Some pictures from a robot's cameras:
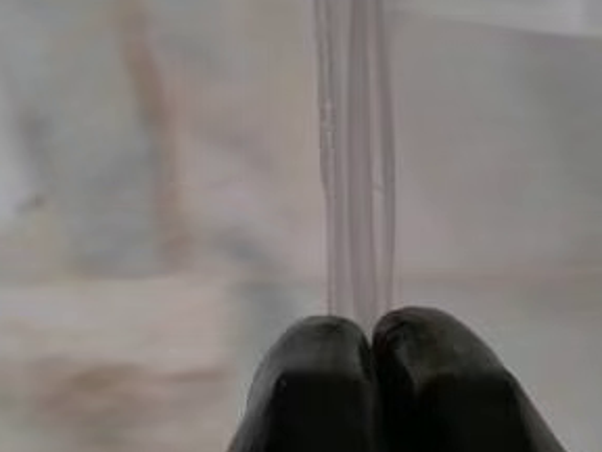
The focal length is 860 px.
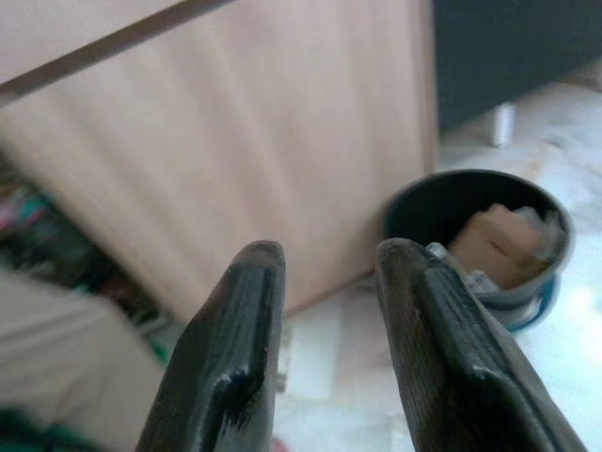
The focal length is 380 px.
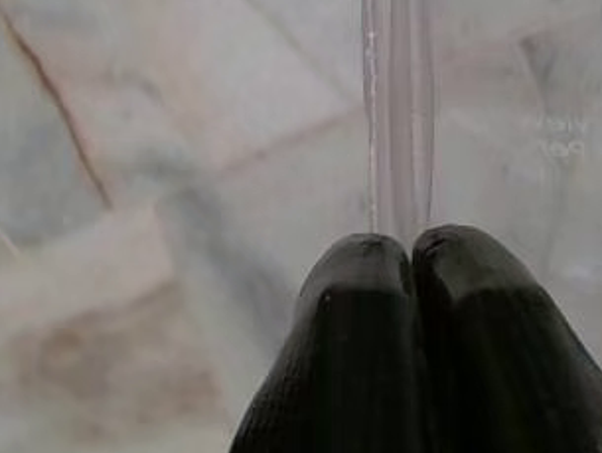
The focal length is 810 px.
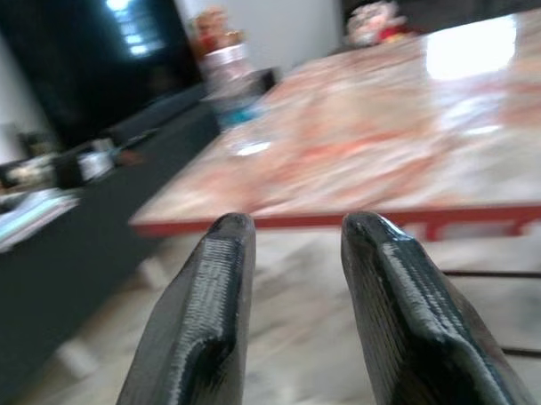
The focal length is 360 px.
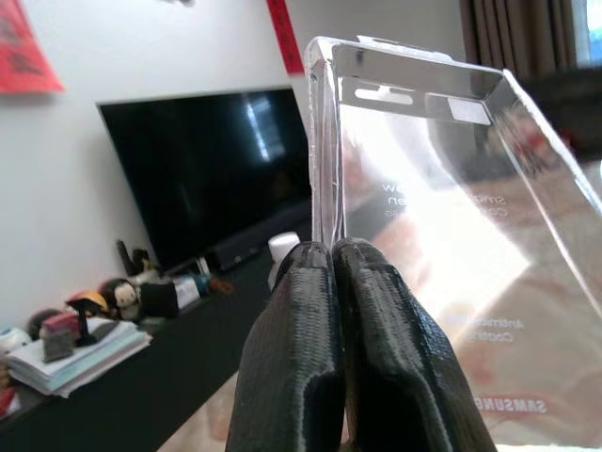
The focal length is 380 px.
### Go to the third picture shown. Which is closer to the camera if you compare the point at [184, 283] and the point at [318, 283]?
The point at [318, 283]

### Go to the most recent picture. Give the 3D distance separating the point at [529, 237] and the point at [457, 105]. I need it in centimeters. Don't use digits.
Seven centimetres

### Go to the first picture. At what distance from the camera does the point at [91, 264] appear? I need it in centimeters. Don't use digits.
Seventy-nine centimetres

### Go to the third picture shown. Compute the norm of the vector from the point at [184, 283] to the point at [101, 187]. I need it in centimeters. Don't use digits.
Fourteen centimetres

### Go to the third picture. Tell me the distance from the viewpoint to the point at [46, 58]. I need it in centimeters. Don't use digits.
Eighty-four centimetres

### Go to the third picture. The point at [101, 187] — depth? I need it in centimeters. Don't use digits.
Seventy-nine centimetres

